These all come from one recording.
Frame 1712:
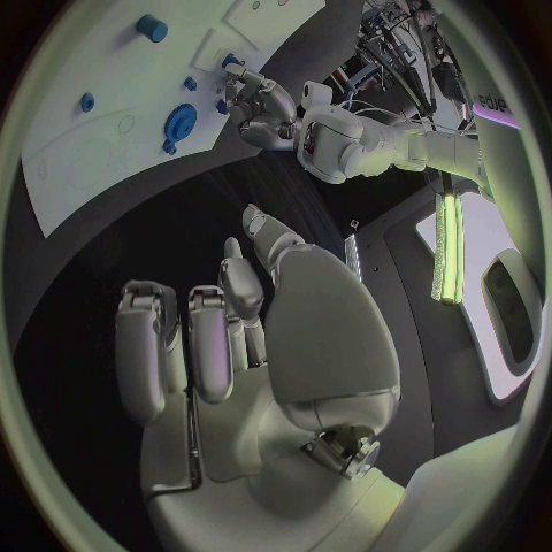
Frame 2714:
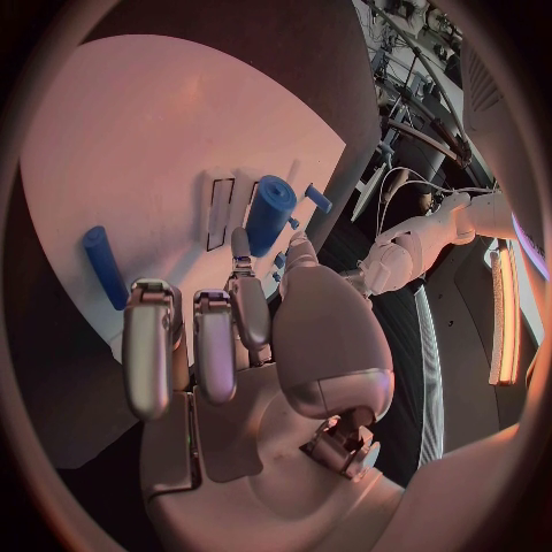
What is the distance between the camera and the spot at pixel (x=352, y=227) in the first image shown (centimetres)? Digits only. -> 272.2
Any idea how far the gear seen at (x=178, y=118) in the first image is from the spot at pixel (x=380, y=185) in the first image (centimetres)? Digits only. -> 303.9
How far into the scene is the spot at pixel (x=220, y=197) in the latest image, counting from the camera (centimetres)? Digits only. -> 10.6
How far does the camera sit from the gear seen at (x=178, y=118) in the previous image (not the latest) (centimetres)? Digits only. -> 17.5
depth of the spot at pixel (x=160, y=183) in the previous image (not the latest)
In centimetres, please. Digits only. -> 28.1
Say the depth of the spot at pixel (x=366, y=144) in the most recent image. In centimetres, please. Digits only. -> 34.2
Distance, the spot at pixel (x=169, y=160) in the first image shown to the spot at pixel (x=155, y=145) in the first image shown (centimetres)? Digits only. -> 7.4
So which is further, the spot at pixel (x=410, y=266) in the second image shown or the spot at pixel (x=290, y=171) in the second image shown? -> spot at pixel (x=410, y=266) in the second image shown
